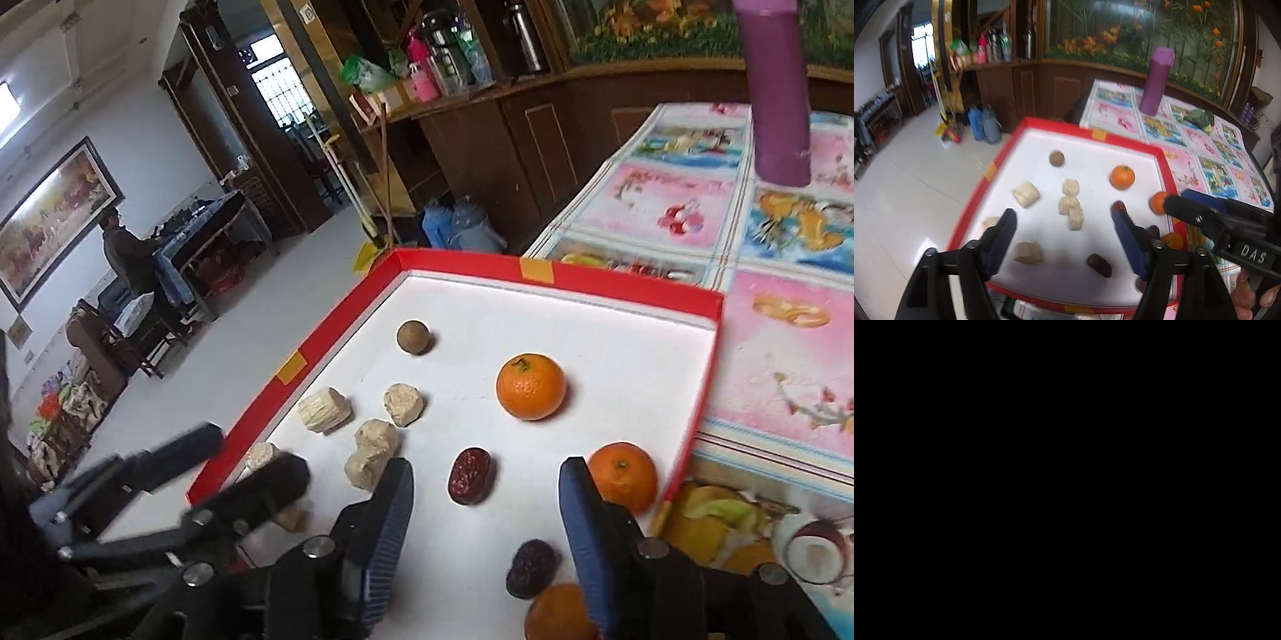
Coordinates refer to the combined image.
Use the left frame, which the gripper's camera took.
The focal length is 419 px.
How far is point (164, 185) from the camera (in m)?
3.221
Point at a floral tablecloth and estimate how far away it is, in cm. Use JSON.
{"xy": [828, 359], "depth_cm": 17.9}
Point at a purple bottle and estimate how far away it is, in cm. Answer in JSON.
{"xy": [773, 75], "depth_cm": 22.7}
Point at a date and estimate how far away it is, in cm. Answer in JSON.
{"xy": [472, 476], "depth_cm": 19.2}
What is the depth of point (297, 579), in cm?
6.6
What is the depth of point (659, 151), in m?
0.402
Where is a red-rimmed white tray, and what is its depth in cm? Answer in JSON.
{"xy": [625, 285], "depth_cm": 23.9}
